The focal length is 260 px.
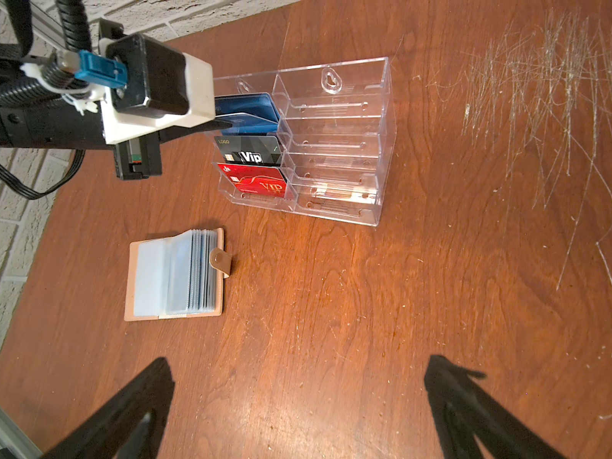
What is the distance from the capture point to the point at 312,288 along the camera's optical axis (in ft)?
0.922

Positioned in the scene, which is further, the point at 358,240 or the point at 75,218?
the point at 75,218

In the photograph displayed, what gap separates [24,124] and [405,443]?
0.365 m

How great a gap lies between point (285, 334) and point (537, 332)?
0.219 m

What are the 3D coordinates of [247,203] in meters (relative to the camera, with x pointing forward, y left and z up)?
(0.337, 0.077, 0.032)

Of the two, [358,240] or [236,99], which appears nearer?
[236,99]

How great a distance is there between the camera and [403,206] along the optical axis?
26.1 centimetres

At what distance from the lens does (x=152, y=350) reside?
355 millimetres

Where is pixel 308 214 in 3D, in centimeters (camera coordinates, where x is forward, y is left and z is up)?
(30.0, -0.3, 1.7)

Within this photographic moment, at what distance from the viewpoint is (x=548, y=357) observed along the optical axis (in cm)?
19.9

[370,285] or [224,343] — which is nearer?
[370,285]

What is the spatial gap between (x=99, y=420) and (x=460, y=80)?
0.348 metres

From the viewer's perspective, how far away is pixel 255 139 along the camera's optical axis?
10.15 inches

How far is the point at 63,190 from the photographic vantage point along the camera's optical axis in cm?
56.0

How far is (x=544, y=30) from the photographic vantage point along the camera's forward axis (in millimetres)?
246

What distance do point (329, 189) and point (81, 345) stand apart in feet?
1.545

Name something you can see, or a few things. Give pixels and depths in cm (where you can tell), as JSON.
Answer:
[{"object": "held blue card", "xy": [254, 125], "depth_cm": 25.2}, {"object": "clear rack", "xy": [335, 139]}, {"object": "worktop", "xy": [422, 297], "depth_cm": 23.9}, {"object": "black VIP card", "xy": [250, 153], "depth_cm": 27.4}]

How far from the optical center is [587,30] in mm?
233
